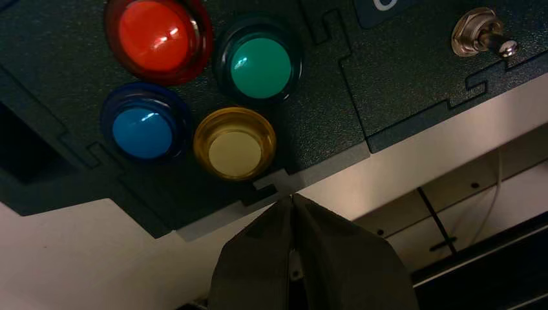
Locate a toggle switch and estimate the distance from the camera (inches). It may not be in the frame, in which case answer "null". <481, 35>, 4.0 in
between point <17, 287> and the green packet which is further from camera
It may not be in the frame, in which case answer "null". null
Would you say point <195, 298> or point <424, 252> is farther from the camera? Point <424, 252> lies farther out.
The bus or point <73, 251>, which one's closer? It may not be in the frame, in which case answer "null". null
